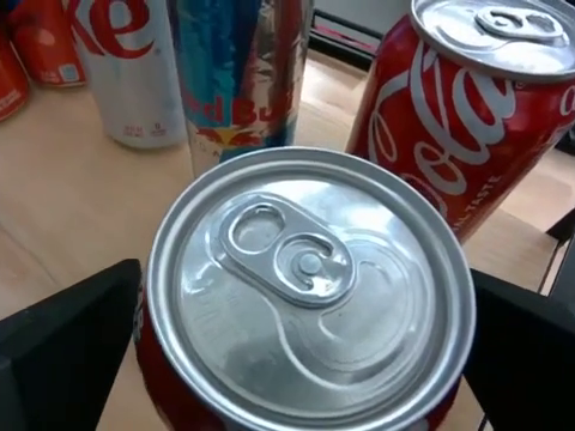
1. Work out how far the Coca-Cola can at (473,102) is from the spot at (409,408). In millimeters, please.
84 mm
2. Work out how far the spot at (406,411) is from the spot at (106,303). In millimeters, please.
64 mm
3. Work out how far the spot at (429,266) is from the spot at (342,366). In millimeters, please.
28 mm
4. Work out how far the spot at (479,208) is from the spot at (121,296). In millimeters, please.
121 mm
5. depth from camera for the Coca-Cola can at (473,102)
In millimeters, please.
111 mm
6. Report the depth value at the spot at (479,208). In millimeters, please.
142 mm
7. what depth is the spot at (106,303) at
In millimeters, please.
83 mm
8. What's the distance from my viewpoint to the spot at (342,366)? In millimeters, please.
69 mm
